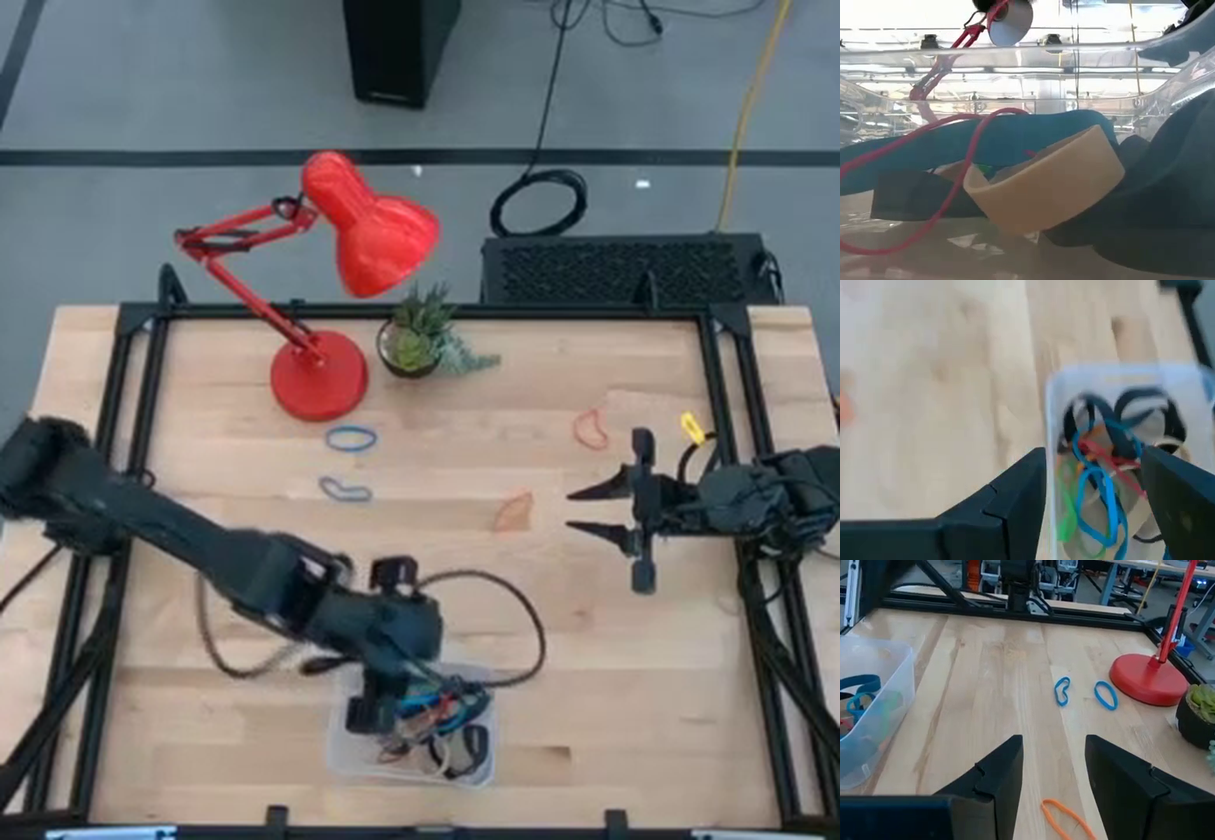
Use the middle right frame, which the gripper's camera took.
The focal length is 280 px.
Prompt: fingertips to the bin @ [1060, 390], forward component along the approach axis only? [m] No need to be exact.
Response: 0.18 meters

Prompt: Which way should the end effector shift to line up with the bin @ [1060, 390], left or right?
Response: left

